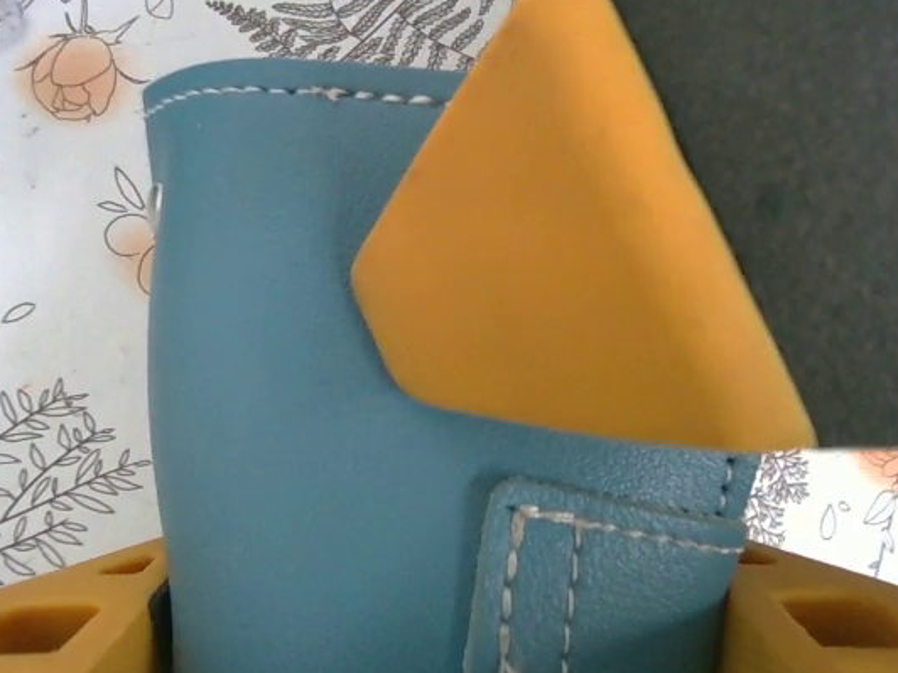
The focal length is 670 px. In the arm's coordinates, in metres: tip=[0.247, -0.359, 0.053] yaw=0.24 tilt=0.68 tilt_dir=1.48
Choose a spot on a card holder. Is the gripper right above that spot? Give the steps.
Card holder: pixel (292, 417)
Where the gripper would land: (433, 563)
Gap right in the picture: about -0.021 m
Gap up in the picture: about 0.020 m
Picture right, in the arm's axes = (cos(yaw), sin(yaw)) = (cos(0.24), sin(0.24)) = (0.971, 0.238)
Picture up, in the arm's axes = (-sin(yaw), cos(yaw)) = (-0.238, 0.971)
Move = gap right * picture right + gap up * picture up = -0.021 * (0.971, 0.238) + 0.020 * (-0.238, 0.971) = (-0.025, 0.014) m
New position = tip + move = (0.247, -0.359) + (-0.025, 0.014) = (0.222, -0.345) m
Length of the move = sqrt((-0.025)^2 + 0.014^2) = 0.029 m
Lined up (within 0.02 m)? 0.029 >= 0.02, so no
